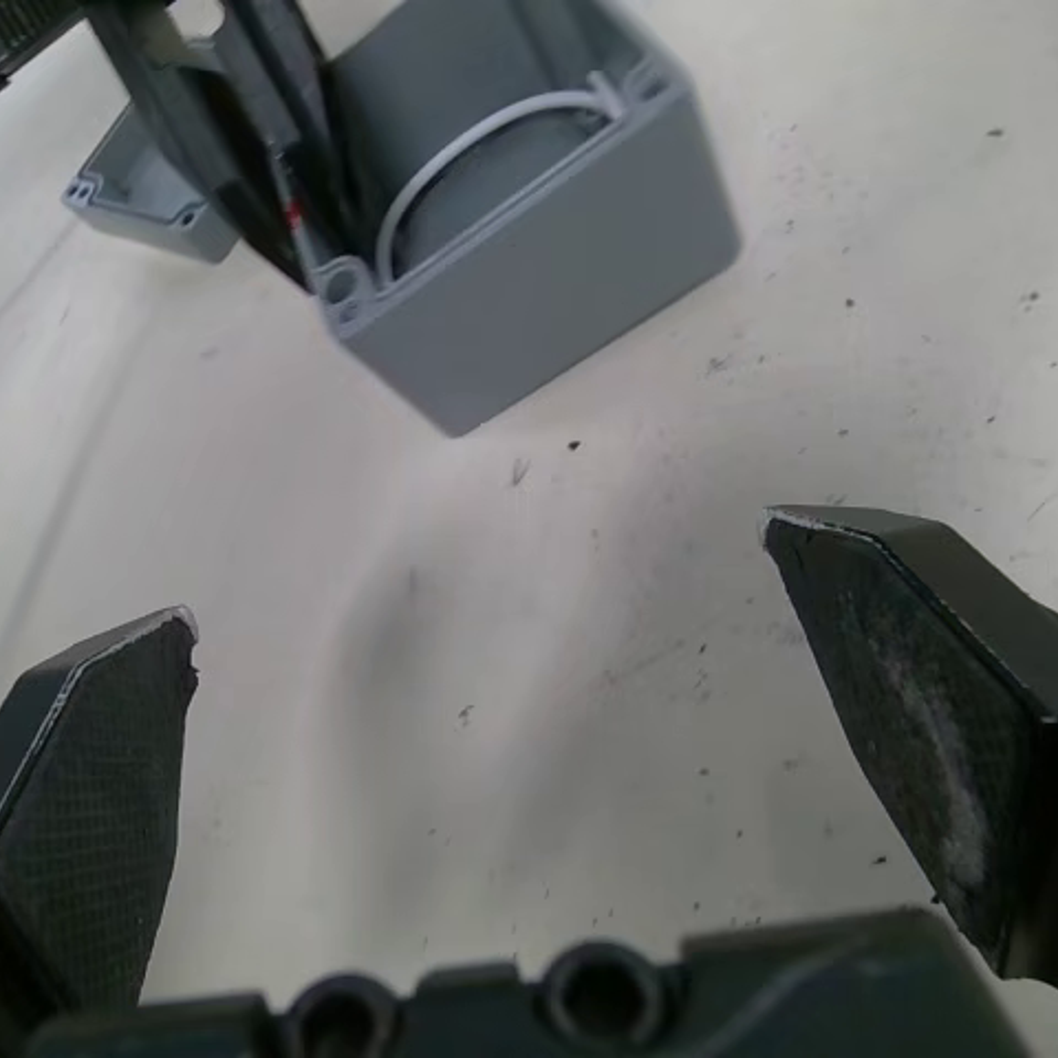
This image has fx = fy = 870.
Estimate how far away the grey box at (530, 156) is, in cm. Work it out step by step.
Physical size ≈ 6.7 cm
Opposite edges: (316, 295), (677, 62)
Size in pixels = √((677 − 316)² + (295 − 62)²) = 430 px
Distance = focal length × physical size ÷ size in pixels = 870 × 6.7 ÷ 430 = 13.6 cm
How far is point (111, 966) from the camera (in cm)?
7.4
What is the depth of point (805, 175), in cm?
16.6
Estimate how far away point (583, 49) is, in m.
0.170
